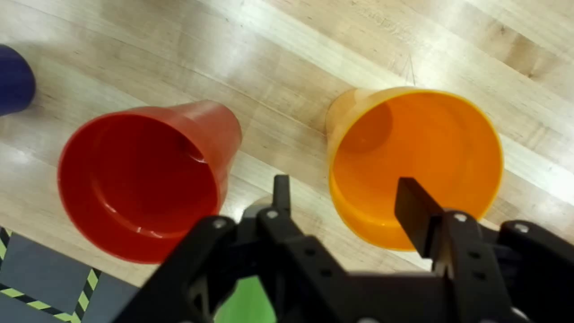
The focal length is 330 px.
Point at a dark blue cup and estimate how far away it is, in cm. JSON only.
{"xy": [16, 75], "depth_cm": 29.0}
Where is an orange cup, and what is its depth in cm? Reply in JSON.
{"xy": [381, 133], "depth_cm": 30.4}
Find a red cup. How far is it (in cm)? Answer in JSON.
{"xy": [146, 157], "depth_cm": 24.7}
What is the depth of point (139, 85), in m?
0.31
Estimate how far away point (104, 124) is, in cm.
17.6
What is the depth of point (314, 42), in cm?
29.4
